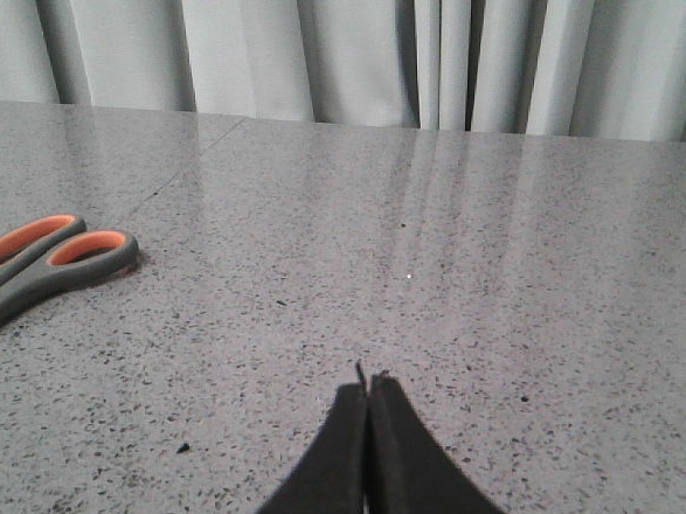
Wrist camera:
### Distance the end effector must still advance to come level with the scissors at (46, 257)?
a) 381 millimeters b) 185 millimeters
b

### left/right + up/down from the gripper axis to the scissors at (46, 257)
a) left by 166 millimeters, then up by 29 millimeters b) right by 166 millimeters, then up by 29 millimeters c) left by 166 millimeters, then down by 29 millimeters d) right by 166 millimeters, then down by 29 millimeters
c

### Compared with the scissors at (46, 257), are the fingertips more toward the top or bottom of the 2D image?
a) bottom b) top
a

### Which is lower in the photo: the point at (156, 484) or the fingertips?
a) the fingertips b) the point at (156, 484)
b

